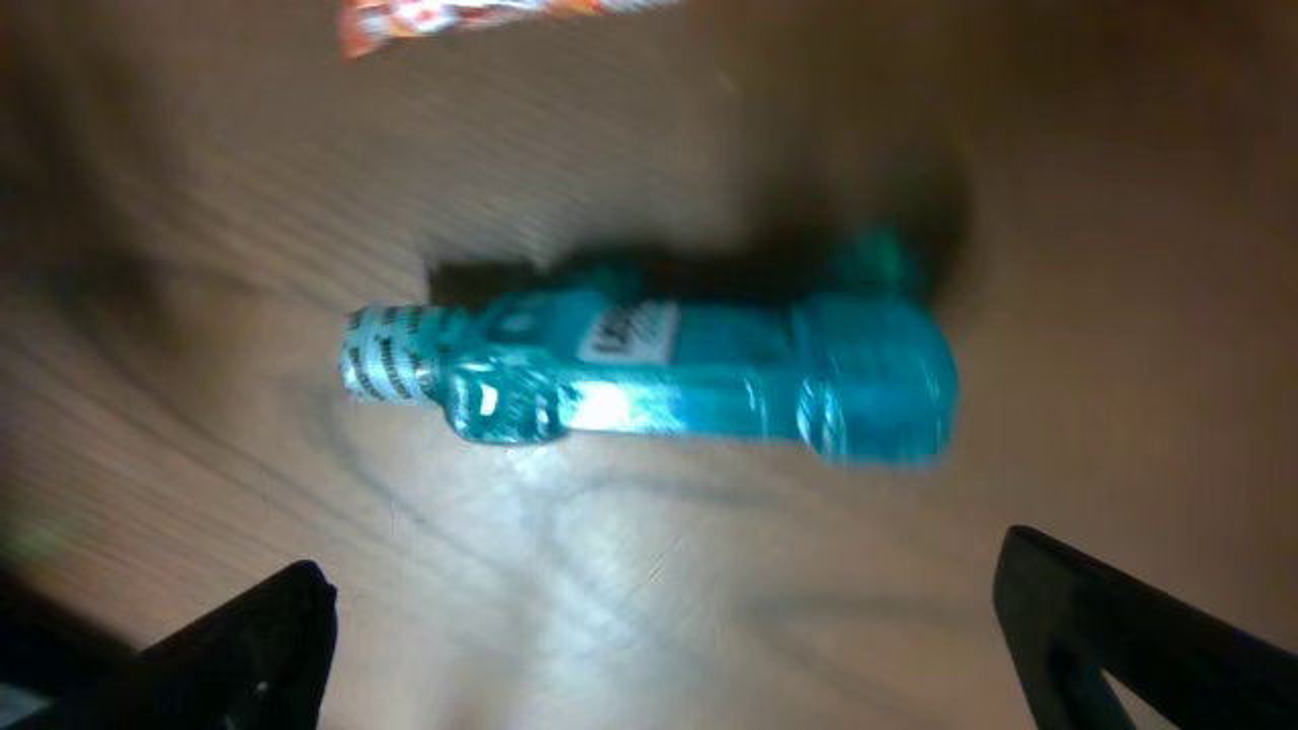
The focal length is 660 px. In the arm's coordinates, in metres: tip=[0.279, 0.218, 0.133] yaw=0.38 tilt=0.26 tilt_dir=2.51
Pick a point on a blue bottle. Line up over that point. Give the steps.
Blue bottle: at (822, 372)
Spot straight below the gripper: (687, 435)
Error right in the picture ≈ 0.033 m
Error up in the picture ≈ 0.018 m
Picture right, in the arm's axes = (cos(yaw), sin(yaw)) = (cos(0.38), sin(0.38)) = (0.929, 0.371)
Picture up, in the arm's axes = (-sin(yaw), cos(yaw)) = (-0.371, 0.929)
Move = error right × picture right + error up × picture up = 0.033 × (0.929, 0.371) + 0.018 × (-0.371, 0.929) = (0.024, 0.029) m
Goal = tip + move = (0.279, 0.218) + (0.024, 0.029) = (0.303, 0.247) m
Distance to move = √(0.024² + 0.029²) = 0.038 m
Lined up to begin with (within 0.02 m)? 0.038 ≥ 0.02, so no
